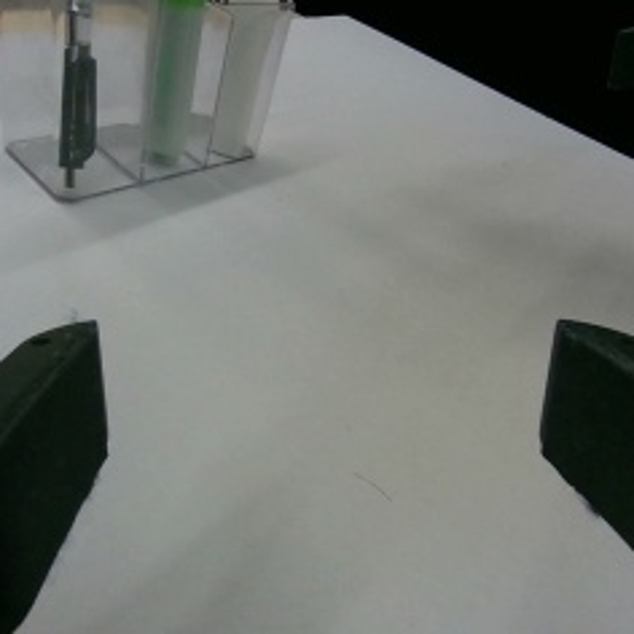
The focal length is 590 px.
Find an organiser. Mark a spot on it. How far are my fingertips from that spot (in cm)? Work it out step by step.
Where the fingertips would meet: pixel (328, 350), depth ≈ 11.4 cm
Organiser: pixel (138, 68), depth ≈ 24.5 cm
Forward = object depth − fingertip depth = 24.5 − 11.4 = 13.1 cm
Right of the fingertips ≈ -6.9 cm
Down from the fingertips ≈ -11.0 cm
Total distance = √(forward² + right² + down²) = √(13.1² + (-6.9)² + (-11.0)²) = 18.4 cm
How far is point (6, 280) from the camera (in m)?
0.221
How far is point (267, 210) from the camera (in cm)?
30.3
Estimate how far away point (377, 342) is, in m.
0.247
